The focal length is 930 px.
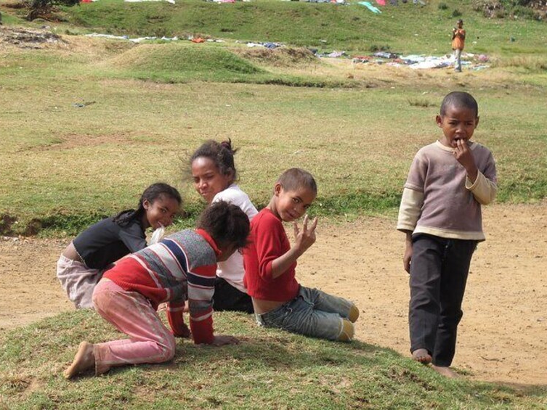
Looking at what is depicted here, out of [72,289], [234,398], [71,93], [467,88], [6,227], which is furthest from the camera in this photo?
[467,88]

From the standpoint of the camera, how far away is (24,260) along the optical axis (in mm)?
7746

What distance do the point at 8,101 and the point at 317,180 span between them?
733cm

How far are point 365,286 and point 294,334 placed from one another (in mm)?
2900

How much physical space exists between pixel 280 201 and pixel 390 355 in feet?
3.24

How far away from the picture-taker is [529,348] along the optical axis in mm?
6313

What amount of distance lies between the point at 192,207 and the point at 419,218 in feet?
13.9

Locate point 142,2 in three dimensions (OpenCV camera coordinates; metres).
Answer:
(-4.99, -7.74, 35.45)

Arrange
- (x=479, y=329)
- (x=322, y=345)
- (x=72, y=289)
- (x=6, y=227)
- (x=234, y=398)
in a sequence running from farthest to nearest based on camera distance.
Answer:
1. (x=6, y=227)
2. (x=479, y=329)
3. (x=72, y=289)
4. (x=322, y=345)
5. (x=234, y=398)

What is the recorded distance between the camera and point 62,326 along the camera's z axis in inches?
184

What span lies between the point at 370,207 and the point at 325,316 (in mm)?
5051

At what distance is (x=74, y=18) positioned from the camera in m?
31.6

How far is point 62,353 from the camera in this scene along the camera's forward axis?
170 inches

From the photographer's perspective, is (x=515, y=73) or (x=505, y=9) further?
(x=505, y=9)

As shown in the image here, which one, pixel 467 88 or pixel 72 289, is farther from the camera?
pixel 467 88

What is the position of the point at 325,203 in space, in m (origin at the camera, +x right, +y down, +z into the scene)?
(0.55, -0.02, 9.73)

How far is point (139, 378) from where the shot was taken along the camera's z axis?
3.97 metres

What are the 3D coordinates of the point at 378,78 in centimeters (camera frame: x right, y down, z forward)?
(244, -295, 2170)

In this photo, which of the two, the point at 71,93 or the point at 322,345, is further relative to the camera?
the point at 71,93

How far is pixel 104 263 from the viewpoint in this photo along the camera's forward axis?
5653 millimetres

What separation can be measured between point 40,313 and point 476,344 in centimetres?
304

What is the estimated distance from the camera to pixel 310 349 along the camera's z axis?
4.61 meters

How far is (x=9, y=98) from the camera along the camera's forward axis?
52.0ft
